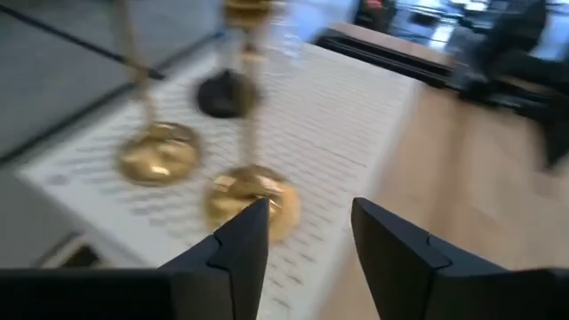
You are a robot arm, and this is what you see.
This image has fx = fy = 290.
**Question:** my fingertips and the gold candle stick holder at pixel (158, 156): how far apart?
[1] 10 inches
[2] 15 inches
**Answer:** 2

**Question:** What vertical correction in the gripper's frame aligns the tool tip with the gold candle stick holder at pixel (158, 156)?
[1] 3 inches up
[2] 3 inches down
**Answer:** 2

